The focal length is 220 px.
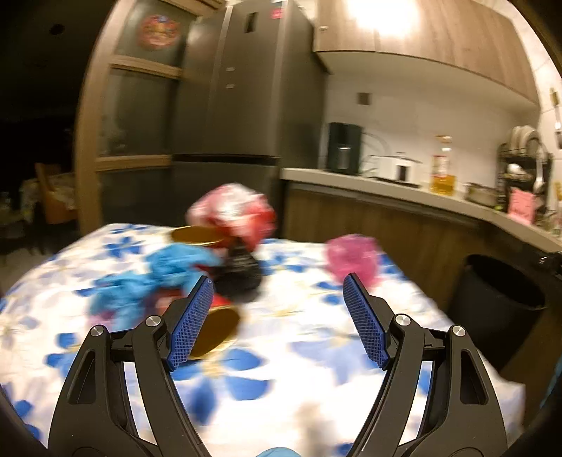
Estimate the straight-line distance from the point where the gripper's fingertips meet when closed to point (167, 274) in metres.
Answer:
0.120

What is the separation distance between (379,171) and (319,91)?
641 mm

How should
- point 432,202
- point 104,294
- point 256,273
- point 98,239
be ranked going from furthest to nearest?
point 432,202 > point 98,239 > point 256,273 > point 104,294

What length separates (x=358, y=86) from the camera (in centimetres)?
116.9

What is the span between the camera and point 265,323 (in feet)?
0.751

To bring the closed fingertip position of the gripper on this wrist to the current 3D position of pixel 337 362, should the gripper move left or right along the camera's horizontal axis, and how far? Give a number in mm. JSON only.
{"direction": "right", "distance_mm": 59}

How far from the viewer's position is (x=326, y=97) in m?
1.284

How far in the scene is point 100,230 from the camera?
43.2 cm

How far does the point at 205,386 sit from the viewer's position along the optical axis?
140mm

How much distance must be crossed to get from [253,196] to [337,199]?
2.104ft

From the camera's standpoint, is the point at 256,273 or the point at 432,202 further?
the point at 432,202

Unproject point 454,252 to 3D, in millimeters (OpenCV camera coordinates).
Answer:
(740, 120, 672)

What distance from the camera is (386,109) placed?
1.126 m

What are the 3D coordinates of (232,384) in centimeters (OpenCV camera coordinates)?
(-4.2, 14.2, 14.8)

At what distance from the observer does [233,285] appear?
0.244m

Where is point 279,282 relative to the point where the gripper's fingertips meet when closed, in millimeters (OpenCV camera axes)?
(1, 55, 186)

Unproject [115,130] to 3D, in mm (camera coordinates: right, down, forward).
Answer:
(-886, -506, 827)

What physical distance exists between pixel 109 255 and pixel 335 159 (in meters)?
1.091

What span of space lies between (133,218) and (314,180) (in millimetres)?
1054

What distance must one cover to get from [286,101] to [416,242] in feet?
2.713

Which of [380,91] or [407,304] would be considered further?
[380,91]

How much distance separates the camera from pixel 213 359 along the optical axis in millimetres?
171

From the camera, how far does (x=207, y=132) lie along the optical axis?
3.154 ft

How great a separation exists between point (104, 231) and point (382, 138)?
146.9cm

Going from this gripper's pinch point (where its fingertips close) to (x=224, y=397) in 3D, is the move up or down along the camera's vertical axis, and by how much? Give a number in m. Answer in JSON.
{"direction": "down", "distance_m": 0.113}

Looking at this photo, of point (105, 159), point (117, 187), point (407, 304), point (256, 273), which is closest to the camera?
point (256, 273)

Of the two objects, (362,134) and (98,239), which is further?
(362,134)
